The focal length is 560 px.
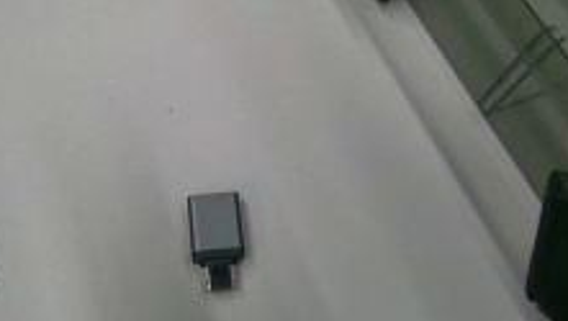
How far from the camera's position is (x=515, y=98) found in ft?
0.536

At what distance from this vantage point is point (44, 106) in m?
0.167

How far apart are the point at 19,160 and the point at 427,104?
127mm

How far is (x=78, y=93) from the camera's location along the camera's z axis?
0.171 m

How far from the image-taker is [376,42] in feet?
0.620

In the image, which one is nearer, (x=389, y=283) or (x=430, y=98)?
(x=389, y=283)

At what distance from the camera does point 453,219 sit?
6.62 inches

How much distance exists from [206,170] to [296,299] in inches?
1.75

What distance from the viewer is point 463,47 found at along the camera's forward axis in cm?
17.6

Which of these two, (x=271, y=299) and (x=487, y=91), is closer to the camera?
(x=271, y=299)

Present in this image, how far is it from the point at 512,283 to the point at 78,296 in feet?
0.387

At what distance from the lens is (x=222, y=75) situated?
17.8 centimetres

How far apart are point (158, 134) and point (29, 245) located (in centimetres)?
4.9

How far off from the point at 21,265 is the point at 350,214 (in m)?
0.094

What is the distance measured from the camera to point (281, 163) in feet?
0.554

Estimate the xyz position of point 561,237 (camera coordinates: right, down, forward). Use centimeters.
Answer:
(4.0, 1.1, 8.8)

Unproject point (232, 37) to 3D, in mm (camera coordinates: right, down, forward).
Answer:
(-17, -41, 184)

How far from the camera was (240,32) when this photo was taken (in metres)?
0.185

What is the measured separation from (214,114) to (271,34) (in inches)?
1.38

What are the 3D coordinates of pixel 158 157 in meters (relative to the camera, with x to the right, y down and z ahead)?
(-0.038, -0.001, 0.165)
